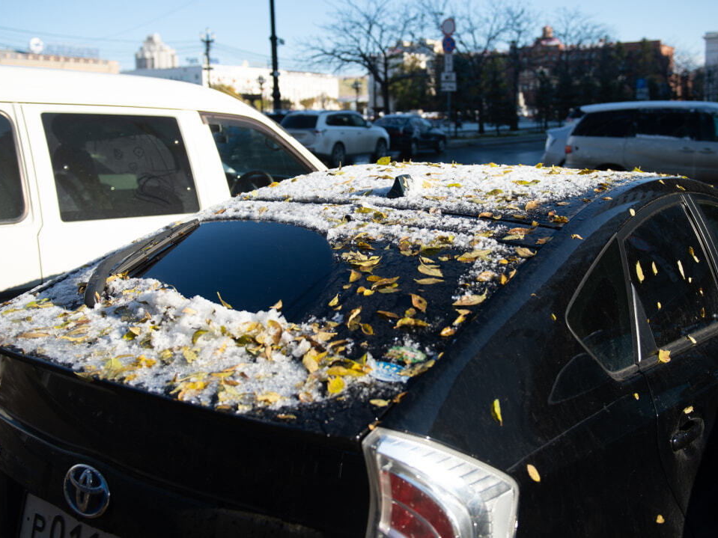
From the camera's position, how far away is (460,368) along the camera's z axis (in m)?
1.54

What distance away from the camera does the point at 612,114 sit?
1266cm

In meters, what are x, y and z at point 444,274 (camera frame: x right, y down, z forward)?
(0.25, 0.02, 1.93)

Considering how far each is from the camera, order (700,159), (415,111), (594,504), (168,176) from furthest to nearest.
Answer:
(415,111), (700,159), (168,176), (594,504)

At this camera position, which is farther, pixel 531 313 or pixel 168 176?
pixel 168 176

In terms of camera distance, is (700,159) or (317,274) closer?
(317,274)

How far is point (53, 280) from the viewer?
2.64 metres

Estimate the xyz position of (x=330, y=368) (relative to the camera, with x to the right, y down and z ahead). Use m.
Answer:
(-0.07, 0.24, 1.60)

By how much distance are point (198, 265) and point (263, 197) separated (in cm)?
68

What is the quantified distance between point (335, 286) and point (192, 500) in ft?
2.40

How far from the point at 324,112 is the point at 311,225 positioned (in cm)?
1978

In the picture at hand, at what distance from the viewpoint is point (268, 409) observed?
1463mm

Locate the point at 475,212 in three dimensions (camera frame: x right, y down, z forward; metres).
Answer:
(0.41, -0.20, 2.33)

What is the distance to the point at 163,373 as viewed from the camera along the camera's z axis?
166cm

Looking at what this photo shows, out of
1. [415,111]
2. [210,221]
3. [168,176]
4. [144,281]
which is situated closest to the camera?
[144,281]

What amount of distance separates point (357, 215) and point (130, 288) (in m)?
0.83

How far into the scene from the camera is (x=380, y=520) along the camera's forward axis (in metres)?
1.34

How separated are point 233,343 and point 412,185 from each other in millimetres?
1175

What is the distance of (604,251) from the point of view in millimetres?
2012

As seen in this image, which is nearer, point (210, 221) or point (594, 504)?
point (594, 504)

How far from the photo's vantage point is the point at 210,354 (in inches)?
68.5

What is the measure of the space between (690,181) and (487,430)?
170 cm

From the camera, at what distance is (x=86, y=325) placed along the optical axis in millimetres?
2021
